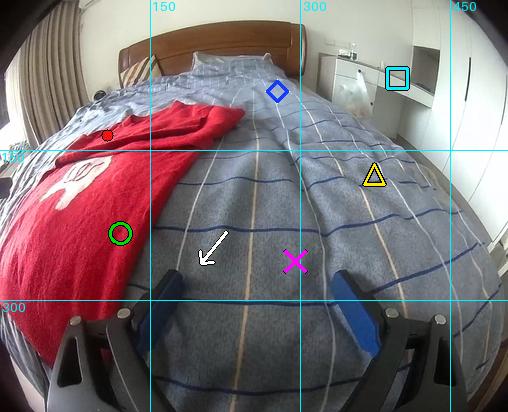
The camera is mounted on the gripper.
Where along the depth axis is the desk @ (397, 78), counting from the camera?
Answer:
Approx. 99.6 cm.
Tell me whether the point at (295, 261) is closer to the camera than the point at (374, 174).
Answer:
Yep.
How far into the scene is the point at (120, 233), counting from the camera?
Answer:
Approx. 11.7 cm.
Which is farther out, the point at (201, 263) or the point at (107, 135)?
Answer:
The point at (107, 135).
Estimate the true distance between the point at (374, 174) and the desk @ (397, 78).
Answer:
Approx. 174.2 cm.
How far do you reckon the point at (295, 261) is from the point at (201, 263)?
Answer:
Approx. 5.6 cm.
